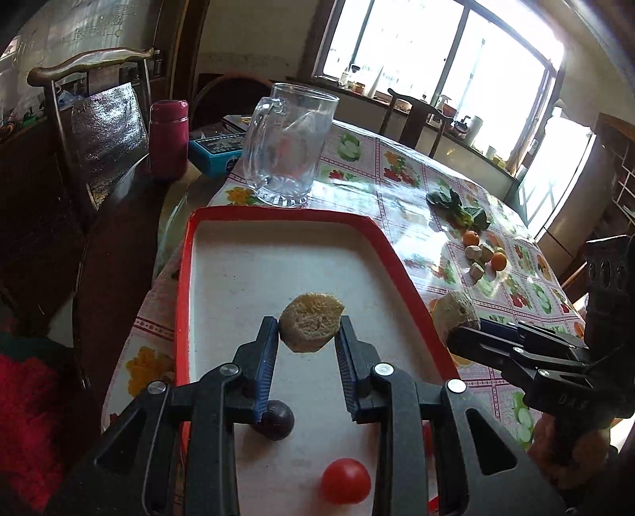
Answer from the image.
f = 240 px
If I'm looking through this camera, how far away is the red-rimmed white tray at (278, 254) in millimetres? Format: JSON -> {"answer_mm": 247}
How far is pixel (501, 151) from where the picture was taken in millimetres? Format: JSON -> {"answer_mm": 1325}
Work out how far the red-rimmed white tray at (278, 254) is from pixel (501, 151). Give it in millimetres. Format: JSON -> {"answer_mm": 2099}
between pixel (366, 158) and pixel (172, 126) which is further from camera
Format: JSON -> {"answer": "pixel (366, 158)"}
